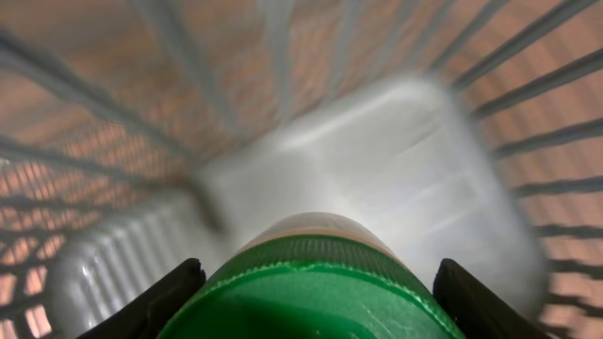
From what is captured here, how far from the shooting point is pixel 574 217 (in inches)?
8.56

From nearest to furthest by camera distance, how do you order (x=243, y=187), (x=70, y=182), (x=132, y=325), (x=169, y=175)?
(x=132, y=325), (x=70, y=182), (x=169, y=175), (x=243, y=187)

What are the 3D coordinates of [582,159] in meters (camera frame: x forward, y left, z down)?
(0.196, -0.182, -0.007)

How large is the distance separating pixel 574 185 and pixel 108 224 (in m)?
0.338

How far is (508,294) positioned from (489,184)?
0.093 metres

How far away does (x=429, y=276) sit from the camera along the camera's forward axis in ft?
0.822

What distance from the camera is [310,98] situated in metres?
0.215

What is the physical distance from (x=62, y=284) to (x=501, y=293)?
348 millimetres

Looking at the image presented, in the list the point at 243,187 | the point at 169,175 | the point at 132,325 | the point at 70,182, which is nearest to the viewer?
the point at 132,325

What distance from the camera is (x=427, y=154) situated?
0.263m

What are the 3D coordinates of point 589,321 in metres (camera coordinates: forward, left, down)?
(0.209, -0.197, 0.104)

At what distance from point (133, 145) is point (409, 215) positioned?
0.208m

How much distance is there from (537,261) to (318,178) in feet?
0.627

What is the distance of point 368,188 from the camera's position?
10.08 inches

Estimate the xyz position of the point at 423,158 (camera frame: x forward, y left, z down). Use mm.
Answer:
(262, -104, -10)

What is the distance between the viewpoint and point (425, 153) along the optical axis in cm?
26.2

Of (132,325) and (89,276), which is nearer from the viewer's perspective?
(132,325)

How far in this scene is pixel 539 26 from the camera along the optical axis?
177 mm

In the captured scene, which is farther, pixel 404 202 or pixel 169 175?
pixel 404 202

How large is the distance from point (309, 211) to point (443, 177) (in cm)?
11.9

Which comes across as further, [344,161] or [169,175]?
[344,161]

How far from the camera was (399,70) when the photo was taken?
0.243 m

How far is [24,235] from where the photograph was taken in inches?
7.10
